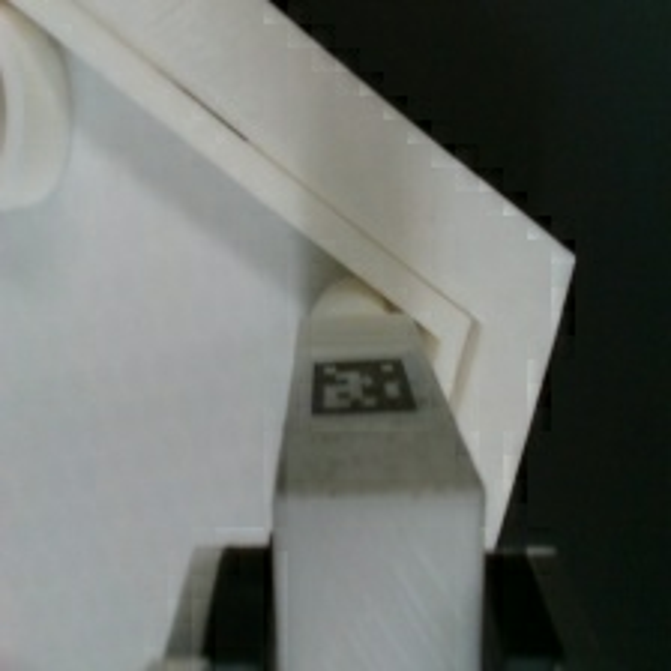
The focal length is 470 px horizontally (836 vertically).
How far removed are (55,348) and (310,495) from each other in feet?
0.428

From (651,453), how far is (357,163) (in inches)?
4.84

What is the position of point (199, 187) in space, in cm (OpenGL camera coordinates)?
(-4.5, 2.6, -15.3)

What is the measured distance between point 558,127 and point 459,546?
4.64 inches

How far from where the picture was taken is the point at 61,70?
14.6 centimetres

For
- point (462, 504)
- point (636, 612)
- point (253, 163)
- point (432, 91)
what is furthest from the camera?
point (636, 612)

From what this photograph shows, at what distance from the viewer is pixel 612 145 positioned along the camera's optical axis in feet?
0.508

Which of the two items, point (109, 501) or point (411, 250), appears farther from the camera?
point (109, 501)

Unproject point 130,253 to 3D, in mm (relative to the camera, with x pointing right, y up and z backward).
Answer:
(-68, 14, -154)

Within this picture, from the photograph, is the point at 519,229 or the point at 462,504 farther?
the point at 519,229

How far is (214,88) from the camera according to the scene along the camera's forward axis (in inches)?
4.87

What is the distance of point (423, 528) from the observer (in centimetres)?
6.3

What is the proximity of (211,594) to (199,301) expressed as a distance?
0.091 metres

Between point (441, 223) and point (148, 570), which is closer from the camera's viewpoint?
point (441, 223)

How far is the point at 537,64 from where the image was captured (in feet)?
0.497

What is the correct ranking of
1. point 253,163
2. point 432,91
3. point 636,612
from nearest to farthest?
point 253,163 → point 432,91 → point 636,612

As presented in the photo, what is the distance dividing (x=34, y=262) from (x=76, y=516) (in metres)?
0.050

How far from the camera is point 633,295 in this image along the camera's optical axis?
16.0 centimetres

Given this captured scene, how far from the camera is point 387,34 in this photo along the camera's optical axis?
15.0cm

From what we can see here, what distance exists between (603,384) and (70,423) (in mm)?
181

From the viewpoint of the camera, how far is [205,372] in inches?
6.28

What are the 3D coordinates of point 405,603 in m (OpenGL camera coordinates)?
(0.009, -0.021, -0.064)

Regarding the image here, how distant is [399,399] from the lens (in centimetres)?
8.1
